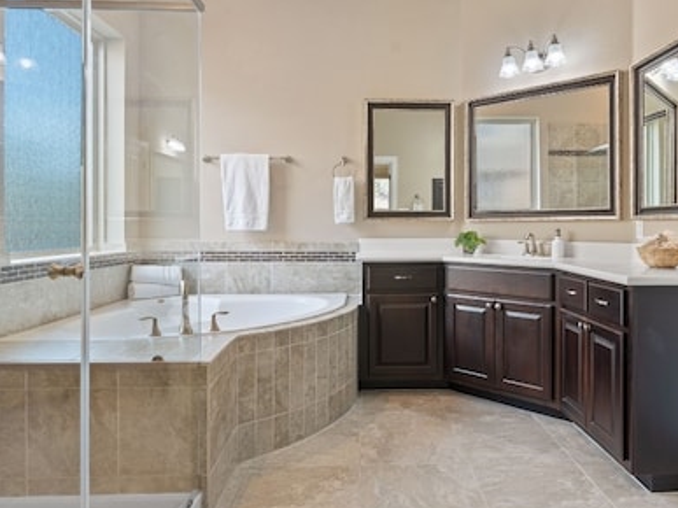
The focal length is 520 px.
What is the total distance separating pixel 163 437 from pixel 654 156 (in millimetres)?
2618

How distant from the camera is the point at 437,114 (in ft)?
11.8

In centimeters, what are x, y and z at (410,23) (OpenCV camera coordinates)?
(51, -163, 360)

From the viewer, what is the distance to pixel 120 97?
2.34 meters

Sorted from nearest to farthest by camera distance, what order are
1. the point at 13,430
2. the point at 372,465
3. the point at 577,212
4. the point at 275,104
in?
the point at 13,430 < the point at 372,465 < the point at 577,212 < the point at 275,104

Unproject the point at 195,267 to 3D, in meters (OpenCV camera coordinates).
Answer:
(-0.68, 0.06, 2.61)

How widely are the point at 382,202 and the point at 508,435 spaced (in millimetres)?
1742

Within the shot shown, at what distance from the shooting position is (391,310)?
3.28 meters

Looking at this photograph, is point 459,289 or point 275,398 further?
point 459,289

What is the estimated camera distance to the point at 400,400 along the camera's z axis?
125 inches

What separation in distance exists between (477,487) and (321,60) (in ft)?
9.39

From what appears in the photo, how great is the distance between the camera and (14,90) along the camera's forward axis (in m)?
2.03

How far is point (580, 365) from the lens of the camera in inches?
96.0

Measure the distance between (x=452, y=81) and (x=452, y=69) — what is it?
87 mm

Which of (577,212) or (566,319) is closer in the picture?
(566,319)

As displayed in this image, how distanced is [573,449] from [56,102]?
103 inches

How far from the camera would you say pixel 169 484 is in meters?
1.94

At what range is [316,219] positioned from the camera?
12.1 feet

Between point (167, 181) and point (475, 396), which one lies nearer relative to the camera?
point (167, 181)

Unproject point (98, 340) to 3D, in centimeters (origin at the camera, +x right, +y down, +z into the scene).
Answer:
(-79, 29, 186)

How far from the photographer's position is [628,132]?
2.84 meters

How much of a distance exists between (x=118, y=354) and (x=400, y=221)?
2188mm

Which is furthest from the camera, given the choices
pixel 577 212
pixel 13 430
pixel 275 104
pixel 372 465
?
pixel 275 104
